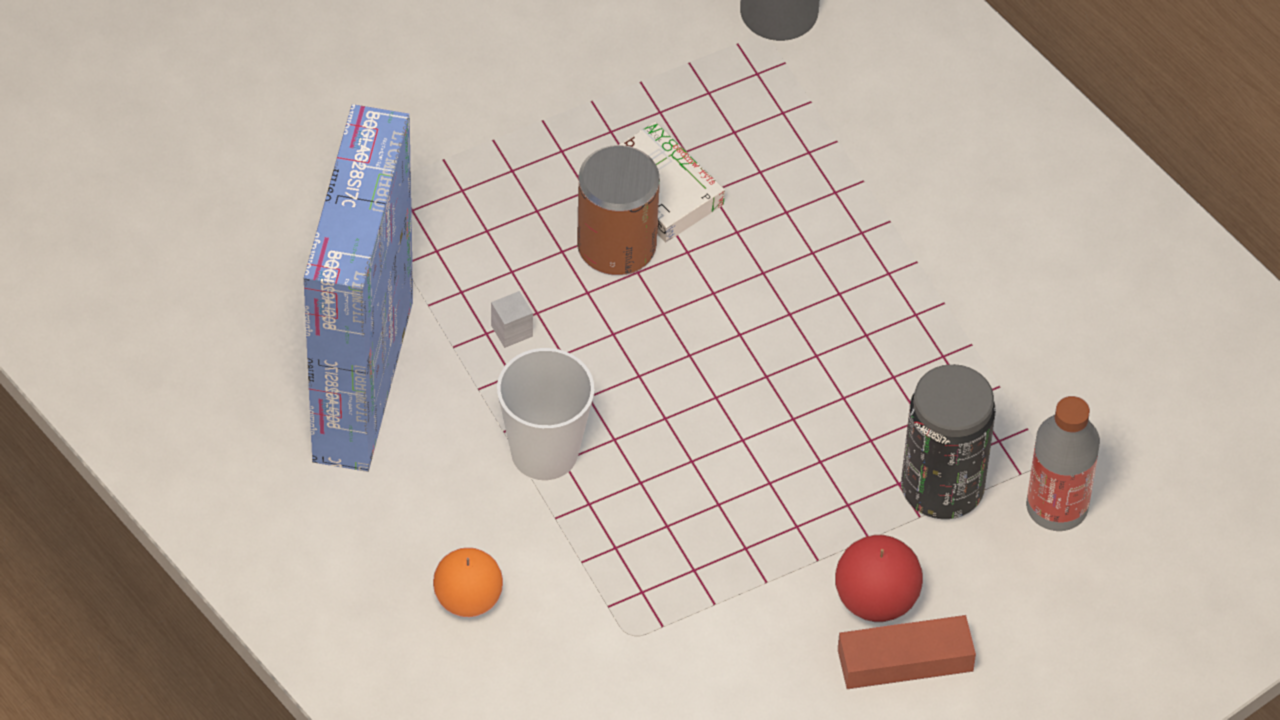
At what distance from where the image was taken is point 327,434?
474.1 centimetres

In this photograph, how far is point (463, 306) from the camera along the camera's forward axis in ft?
16.025

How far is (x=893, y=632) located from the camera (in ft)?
15.300

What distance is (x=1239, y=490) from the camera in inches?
188.66

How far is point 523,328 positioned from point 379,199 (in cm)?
29.9

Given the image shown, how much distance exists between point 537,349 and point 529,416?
0.085 meters

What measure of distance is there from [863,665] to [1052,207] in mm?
555

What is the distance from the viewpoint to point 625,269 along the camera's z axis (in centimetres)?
489.7

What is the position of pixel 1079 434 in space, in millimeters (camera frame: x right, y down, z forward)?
(385, 65, 4662)

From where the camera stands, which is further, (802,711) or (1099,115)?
(1099,115)

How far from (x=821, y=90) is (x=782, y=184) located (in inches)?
4.68

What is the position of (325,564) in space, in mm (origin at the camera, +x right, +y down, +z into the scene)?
(-279, 182, 4724)

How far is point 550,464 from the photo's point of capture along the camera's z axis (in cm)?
475.1

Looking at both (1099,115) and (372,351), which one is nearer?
(372,351)

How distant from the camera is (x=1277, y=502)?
4786mm

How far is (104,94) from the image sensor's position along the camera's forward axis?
5.015 meters
